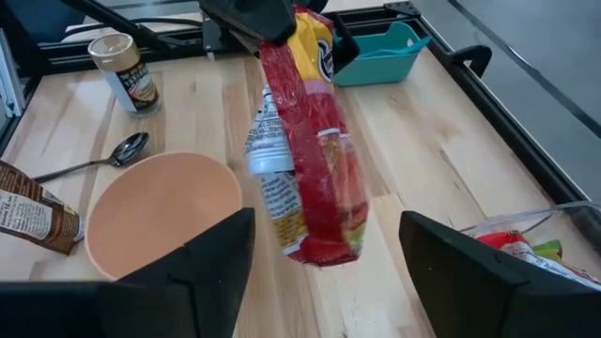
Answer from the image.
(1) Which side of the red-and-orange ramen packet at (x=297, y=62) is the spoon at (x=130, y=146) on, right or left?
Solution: left
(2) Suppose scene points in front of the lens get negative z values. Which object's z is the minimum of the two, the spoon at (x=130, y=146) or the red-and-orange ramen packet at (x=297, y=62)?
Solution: the spoon
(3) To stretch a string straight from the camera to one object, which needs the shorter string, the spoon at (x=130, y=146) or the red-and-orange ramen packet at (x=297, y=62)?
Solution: the red-and-orange ramen packet
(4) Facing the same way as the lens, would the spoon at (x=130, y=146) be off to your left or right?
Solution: left
